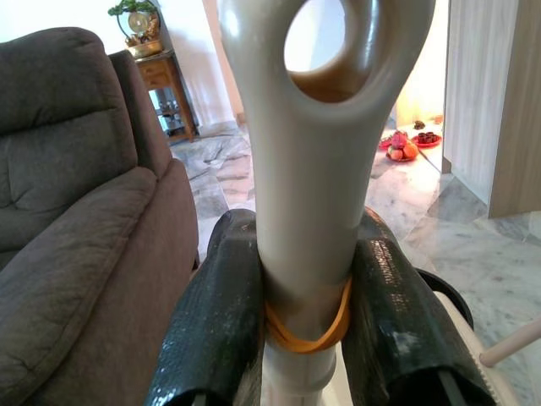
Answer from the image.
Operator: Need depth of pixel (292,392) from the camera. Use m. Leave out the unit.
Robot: 0.100
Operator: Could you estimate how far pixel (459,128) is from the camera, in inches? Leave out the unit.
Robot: 55.7
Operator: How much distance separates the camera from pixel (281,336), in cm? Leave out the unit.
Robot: 7.1
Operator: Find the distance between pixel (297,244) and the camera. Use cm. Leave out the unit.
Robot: 6.4
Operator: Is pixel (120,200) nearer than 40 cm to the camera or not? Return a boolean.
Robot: false
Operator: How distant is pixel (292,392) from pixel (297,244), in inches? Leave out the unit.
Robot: 2.4
